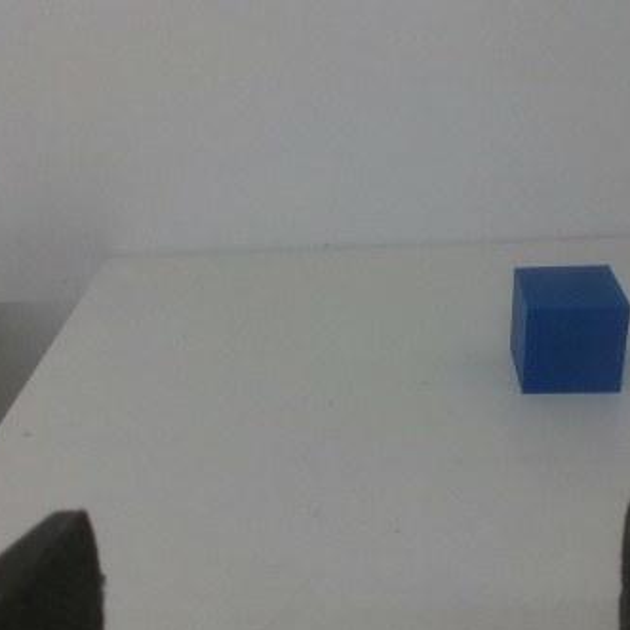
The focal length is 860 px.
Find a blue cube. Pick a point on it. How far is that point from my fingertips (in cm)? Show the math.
Where the fingertips would meet: at (368, 567), depth ≈ 11.9 cm
Blue cube: at (571, 303), depth ≈ 43.9 cm
Ahead = object depth - fingertip depth = 43.9 - 11.9 = 32.0 cm
Right of the fingertips ≈ 11.4 cm
Down from the fingertips ≈ -5.1 cm
Distance = √(ahead² + right² + down²) = √(32.0² + 11.4² + (-5.1)²) = 34.4 cm
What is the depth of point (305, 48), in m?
0.578
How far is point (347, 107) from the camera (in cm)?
59.6
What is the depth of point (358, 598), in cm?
33.9
